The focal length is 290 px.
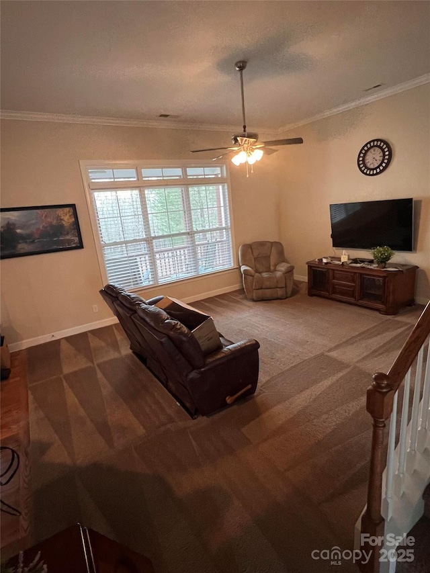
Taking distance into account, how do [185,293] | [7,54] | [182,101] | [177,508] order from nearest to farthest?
[177,508], [7,54], [182,101], [185,293]

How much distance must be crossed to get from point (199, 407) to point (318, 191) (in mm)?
4599

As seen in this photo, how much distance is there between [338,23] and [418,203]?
2711 mm

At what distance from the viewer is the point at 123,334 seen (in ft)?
14.1

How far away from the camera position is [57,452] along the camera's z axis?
7.41 feet

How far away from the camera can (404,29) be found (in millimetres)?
2537

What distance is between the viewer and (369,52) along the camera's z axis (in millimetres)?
2900

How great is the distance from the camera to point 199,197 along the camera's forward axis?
17.3 feet

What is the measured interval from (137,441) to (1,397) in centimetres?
179

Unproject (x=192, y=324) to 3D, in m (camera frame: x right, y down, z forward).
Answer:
(-0.22, 0.37, 2.83)

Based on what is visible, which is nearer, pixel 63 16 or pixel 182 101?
pixel 63 16

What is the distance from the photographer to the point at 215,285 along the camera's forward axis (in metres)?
5.75

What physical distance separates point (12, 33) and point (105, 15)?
0.70 m

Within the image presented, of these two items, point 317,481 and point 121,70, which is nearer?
point 317,481

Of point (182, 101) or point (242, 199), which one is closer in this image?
point (182, 101)

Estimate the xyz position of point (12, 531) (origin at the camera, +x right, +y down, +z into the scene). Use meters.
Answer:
(-1.20, 1.45, 1.72)

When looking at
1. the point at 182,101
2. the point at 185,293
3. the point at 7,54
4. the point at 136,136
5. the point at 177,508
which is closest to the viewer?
the point at 177,508

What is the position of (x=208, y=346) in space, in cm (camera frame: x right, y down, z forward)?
(-5, 51, 245)

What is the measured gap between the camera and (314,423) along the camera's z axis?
232 centimetres

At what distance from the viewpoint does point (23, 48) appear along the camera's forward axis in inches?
90.5

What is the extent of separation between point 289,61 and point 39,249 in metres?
3.79

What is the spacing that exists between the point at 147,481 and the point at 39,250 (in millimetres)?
3392

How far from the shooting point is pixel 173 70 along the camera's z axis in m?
2.89
